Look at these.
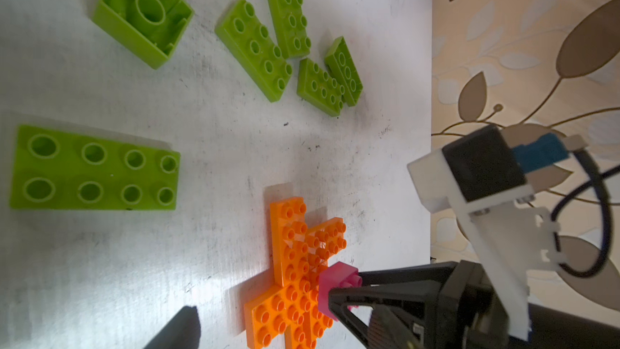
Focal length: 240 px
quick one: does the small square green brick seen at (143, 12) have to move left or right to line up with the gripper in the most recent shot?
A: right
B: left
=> A
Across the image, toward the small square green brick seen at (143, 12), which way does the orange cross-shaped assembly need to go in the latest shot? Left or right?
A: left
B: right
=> A
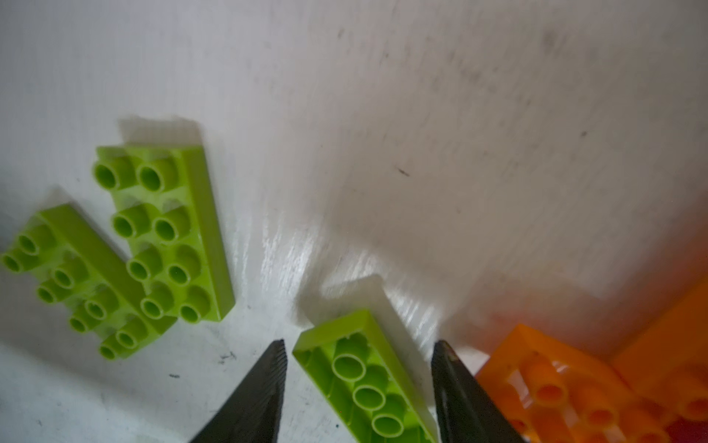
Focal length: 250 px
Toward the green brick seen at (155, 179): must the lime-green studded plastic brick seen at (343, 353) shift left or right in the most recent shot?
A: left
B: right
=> A
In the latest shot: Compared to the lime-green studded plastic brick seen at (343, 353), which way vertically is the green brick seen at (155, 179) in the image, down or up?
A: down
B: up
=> B
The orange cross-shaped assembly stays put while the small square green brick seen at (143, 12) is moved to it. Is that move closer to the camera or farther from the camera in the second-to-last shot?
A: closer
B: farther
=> B
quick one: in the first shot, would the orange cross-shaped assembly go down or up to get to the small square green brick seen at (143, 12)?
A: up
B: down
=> A
